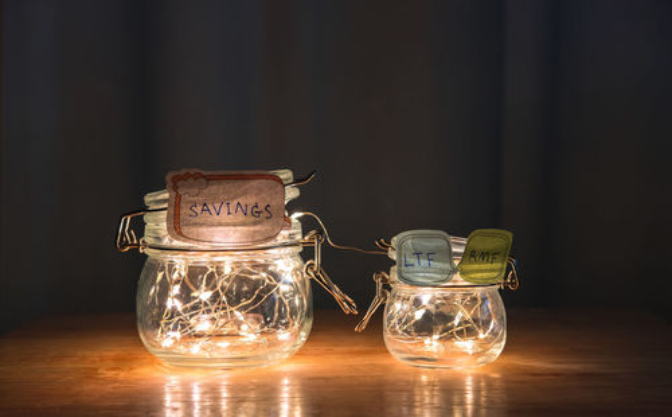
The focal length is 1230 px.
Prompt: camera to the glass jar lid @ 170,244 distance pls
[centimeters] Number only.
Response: 74.1

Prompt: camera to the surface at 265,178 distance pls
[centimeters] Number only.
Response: 73.4

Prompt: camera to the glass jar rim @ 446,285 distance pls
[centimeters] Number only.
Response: 73.9

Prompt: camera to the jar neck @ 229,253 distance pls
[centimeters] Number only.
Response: 73.4

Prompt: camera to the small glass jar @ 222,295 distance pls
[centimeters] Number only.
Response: 73.8

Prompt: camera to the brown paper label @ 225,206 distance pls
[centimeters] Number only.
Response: 72.8

